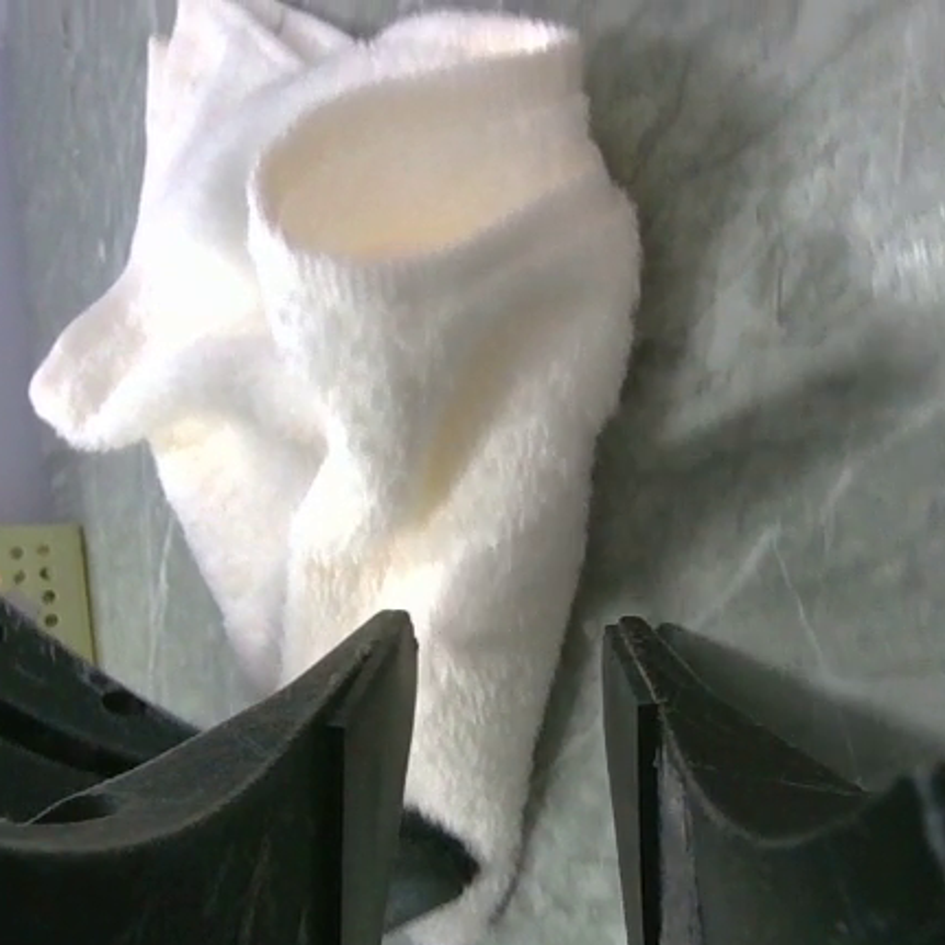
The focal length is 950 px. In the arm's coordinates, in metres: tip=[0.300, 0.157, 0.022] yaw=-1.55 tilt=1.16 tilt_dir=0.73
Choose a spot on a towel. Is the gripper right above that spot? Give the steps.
Towel: at (351, 340)
Going straight down, the gripper lands at: (533, 637)
Offset right in the picture ≈ 0.012 m (as if seen from straight overhead; perspective puts the point's pixel left of the landing spot)
Offset up in the picture ≈ 0.045 m
Picture right, in the arm's axes = (cos(yaw), sin(yaw)) = (cos(-1.55), sin(-1.55)) = (0.021, -1.000)
Picture up, in the arm's axes = (-sin(yaw), cos(yaw)) = (1.000, 0.021)
Move = offset right × picture right + offset up × picture up = 0.012 × (0.021, -1.000) + 0.045 × (1.000, 0.021) = (0.045, -0.011) m
New position = tip + move = (0.300, 0.157) + (0.045, -0.011) = (0.345, 0.146) m
Distance to move = √(0.045² + (-0.011)²) = 0.046 m
Lined up (within 0.02 m)? 0.046 ≥ 0.02, so no
